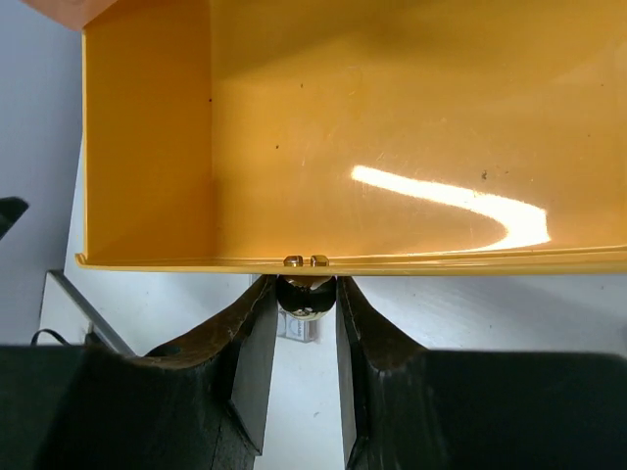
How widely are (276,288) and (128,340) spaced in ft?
1.515

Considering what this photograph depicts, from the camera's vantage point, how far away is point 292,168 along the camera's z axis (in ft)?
0.672

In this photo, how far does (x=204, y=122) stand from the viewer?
9.06 inches

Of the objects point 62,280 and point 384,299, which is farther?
point 62,280

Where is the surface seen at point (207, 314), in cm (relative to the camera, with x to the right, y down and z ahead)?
(-12.1, 8.7, 40.3)

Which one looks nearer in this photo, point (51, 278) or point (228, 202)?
point (228, 202)

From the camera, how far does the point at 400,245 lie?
0.592 ft

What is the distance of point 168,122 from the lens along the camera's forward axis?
8.40 inches

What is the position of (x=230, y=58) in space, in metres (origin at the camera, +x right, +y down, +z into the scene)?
(-0.054, -0.102, 0.224)

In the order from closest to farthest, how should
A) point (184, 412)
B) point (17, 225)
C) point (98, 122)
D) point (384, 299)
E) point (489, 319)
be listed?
point (184, 412) → point (98, 122) → point (489, 319) → point (384, 299) → point (17, 225)

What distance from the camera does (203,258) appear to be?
0.225 meters

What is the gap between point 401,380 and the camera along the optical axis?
0.137 ft

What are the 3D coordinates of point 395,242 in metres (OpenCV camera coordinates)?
(0.034, 0.005, 0.181)

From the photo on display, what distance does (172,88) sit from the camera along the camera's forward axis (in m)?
0.215

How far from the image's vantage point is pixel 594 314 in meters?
0.199

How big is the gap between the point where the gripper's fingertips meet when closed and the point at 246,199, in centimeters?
8.9

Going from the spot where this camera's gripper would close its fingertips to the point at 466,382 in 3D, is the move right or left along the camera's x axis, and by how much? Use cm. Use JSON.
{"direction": "right", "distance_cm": 1.8}

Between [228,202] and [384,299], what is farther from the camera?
[384,299]

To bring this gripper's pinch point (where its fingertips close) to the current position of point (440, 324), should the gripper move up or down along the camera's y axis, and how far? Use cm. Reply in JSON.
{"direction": "down", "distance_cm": 4.1}

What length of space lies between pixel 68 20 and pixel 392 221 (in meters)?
0.176

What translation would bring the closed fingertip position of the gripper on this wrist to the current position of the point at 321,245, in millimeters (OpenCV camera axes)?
(6, -12, 49)

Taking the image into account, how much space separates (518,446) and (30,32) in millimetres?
763

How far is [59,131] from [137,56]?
1.804 feet

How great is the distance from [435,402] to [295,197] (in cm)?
17.8

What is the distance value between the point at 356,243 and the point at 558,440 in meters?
0.161

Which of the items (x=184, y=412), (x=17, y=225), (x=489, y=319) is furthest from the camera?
(x=17, y=225)

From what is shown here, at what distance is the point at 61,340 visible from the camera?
0.638 meters
